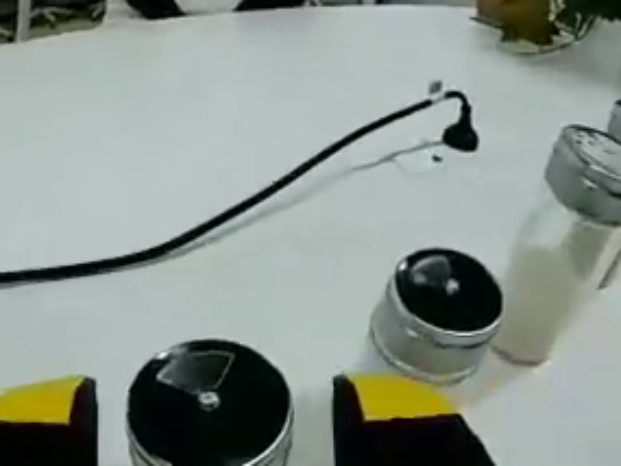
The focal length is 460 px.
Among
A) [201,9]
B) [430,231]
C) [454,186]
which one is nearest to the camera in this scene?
[430,231]

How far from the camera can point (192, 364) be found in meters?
0.122

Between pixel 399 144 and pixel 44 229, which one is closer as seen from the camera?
pixel 44 229

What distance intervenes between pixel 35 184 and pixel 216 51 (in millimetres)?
380

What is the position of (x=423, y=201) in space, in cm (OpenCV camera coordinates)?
(9.0, -2.3, 35.3)

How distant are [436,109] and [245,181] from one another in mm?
272

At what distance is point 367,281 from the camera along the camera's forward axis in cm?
27.8

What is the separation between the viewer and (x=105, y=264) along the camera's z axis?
25.0cm

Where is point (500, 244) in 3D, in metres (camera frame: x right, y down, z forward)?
(0.141, 0.012, 0.320)

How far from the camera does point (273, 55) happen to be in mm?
609

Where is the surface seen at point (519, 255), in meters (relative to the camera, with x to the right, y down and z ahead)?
(0.109, 0.014, 0.221)

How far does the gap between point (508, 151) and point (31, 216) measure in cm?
44.3

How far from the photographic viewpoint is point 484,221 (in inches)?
13.45

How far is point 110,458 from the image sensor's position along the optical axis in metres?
0.168

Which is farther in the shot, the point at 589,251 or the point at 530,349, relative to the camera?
the point at 530,349

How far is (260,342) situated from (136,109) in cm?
31.0

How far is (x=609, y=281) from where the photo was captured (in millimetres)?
288

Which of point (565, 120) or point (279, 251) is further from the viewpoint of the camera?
point (565, 120)

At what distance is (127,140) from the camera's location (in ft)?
1.249

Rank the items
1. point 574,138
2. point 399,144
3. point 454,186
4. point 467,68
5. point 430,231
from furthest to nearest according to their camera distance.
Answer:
1. point 467,68
2. point 399,144
3. point 454,186
4. point 430,231
5. point 574,138

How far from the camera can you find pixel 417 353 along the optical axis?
0.147m

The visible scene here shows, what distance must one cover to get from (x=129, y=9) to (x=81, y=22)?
9.196ft

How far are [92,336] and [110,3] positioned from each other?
846mm
